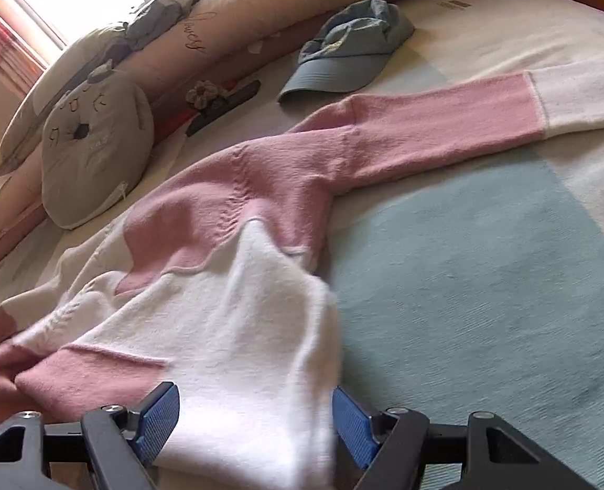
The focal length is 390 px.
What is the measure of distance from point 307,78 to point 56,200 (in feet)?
1.877

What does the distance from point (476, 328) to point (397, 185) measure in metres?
0.141

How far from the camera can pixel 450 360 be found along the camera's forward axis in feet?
0.596

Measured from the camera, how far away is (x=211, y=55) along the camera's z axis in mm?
741

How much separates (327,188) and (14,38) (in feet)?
9.177

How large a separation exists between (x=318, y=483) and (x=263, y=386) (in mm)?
58

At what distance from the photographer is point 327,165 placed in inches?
12.72

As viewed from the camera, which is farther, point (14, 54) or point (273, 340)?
point (14, 54)

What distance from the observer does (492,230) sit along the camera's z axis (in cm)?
22.1

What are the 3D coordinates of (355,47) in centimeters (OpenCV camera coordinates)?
(8.0, -27.5, 49.1)

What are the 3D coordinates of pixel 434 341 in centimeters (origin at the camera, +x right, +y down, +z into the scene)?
(7.1, 4.8, 19.4)

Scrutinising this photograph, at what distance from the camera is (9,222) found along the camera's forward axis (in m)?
1.007

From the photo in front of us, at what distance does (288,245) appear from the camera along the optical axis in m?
0.283

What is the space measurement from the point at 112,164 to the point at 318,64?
0.406 meters

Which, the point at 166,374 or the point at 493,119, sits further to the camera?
the point at 493,119

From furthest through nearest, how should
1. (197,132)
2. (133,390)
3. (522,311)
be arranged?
(197,132) → (133,390) → (522,311)

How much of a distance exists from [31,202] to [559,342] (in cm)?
125.0

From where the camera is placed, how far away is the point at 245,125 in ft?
1.856

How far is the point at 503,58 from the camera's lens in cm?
35.9

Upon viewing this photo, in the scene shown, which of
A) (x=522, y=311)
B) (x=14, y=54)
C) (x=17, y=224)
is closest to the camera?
(x=522, y=311)

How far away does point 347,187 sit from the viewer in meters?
0.313

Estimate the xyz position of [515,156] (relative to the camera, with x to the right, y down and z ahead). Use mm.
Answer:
(156, -68, 250)

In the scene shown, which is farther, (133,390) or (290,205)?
(290,205)
